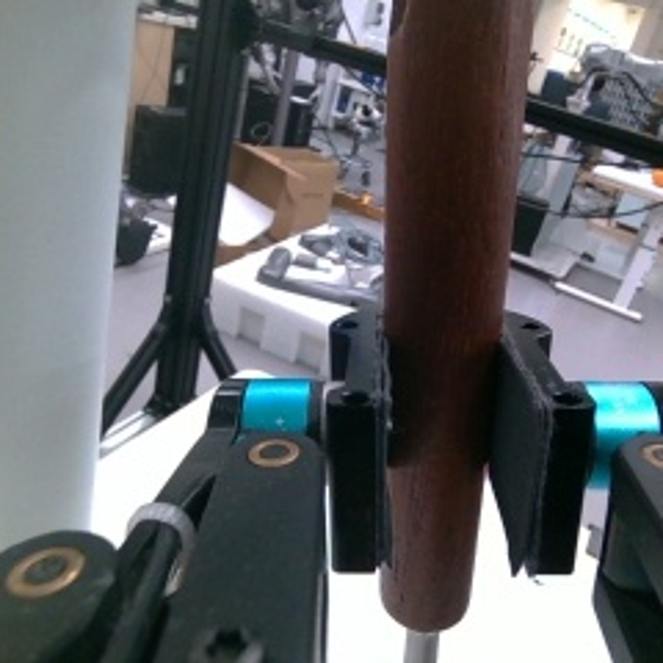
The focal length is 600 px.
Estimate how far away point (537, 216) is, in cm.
345.9
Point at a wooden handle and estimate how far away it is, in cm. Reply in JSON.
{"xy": [459, 48], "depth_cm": 7.8}
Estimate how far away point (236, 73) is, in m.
1.226
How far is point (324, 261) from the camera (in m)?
2.253
